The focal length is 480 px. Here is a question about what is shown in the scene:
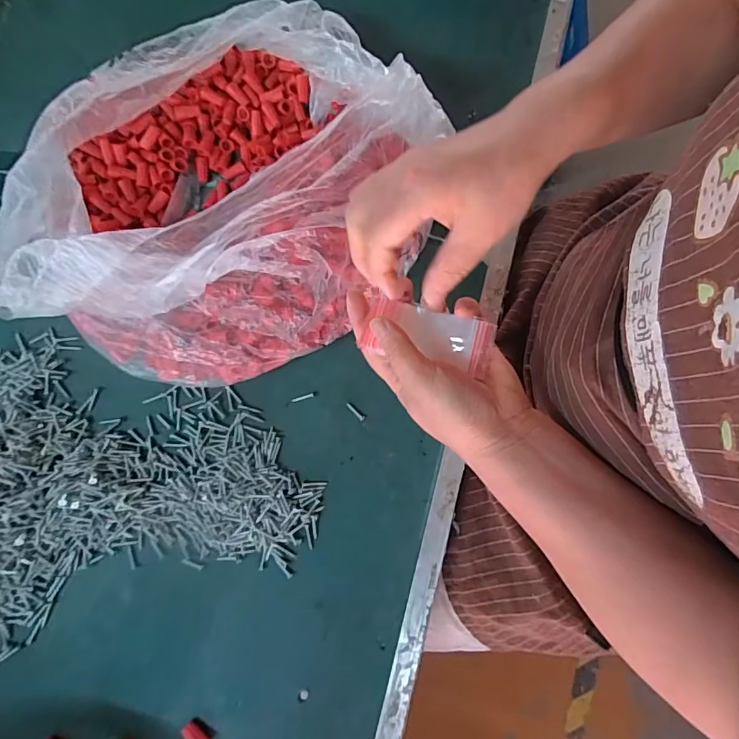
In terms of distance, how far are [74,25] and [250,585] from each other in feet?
1.911

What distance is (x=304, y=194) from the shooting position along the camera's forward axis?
0.370 meters

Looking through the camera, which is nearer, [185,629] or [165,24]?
[185,629]

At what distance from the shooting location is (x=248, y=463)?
432 mm

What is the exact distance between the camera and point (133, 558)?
0.442 m

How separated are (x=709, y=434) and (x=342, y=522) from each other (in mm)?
297

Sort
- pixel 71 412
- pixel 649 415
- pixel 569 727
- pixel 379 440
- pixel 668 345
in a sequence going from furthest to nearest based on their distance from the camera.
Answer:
pixel 569 727 > pixel 71 412 > pixel 379 440 > pixel 649 415 > pixel 668 345

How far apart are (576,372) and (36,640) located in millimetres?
476

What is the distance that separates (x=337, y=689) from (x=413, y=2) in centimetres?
64.1

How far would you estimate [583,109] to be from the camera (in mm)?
252

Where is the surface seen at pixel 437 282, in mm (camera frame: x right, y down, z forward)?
(45, -56, 293)

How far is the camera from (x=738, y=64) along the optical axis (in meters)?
0.245

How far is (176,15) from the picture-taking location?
48.9 cm

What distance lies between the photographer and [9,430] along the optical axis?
0.462 meters

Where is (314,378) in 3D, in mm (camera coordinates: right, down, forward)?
(-43, 6, 441)

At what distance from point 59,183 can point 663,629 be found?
53.1 centimetres

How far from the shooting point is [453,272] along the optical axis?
28.8cm

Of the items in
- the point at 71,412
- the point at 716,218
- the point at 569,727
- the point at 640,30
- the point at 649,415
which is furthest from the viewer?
the point at 569,727

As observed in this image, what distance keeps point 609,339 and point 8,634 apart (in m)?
0.521

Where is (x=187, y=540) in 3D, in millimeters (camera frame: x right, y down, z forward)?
(-145, 140, 433)

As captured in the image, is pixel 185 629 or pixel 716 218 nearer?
pixel 716 218

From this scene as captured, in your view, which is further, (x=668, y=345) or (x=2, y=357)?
(x=2, y=357)

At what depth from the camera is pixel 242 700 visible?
41.5 centimetres
